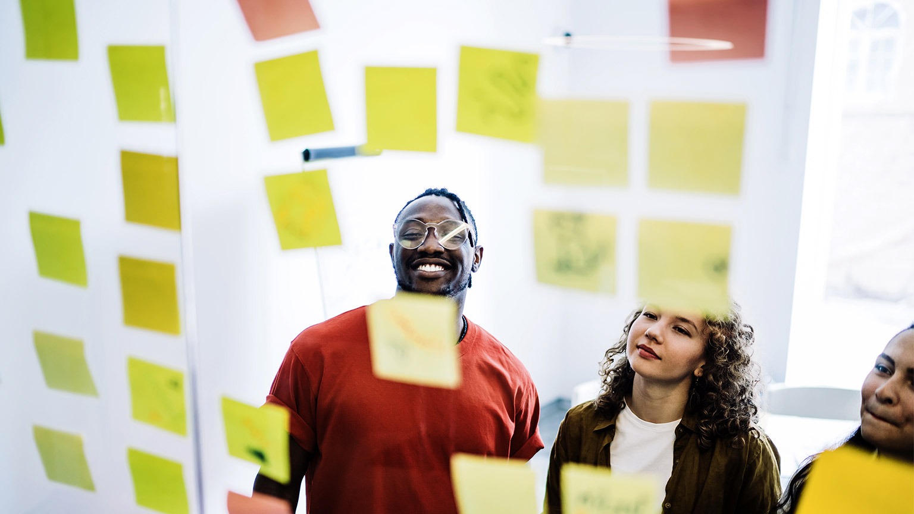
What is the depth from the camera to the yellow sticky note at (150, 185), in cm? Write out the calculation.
Opposite edges: (151, 154), (151, 225)
Actual span across the view ≈ 13.1 cm
Span in the image = 225 - 154 = 71 px
Focal length ≈ 600 px
Depth = focal length * actual span / span in the image = 600 * 13.1 / 71 = 110.7 cm
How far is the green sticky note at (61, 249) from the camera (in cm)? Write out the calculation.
Opposite edges: (30, 212), (85, 286)
Actual span across the view ≈ 17.2 cm
Span in the image = sqrt((85 - 30)^2 + (286 - 212)^2) = 92 px
Depth = focal length * actual span / span in the image = 600 * 17.2 / 92 = 112.2 cm
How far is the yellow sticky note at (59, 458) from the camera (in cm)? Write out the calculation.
Opposite edges: (33, 425), (94, 490)
Actual span across the view ≈ 17.4 cm
Span in the image = sqrt((94 - 33)^2 + (490 - 425)^2) = 89 px
Depth = focal length * actual span / span in the image = 600 * 17.4 / 89 = 117.3 cm
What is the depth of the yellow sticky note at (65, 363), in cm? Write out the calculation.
Opposite edges: (34, 331), (95, 395)
Actual span across the view ≈ 17.1 cm
Span in the image = sqrt((95 - 34)^2 + (395 - 331)^2) = 88 px
Depth = focal length * actual span / span in the image = 600 * 17.1 / 88 = 116.6 cm
